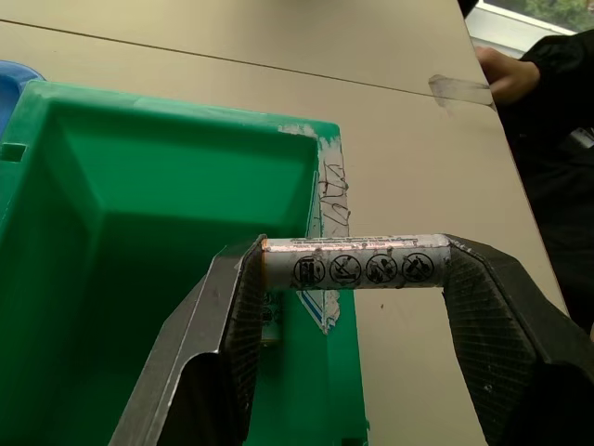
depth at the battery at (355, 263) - 9.3 centimeters
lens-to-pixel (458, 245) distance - 8.9 centimeters
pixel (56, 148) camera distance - 14.4 centimeters
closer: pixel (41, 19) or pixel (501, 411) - Pixel (501, 411)
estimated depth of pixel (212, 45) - 27.1 centimeters
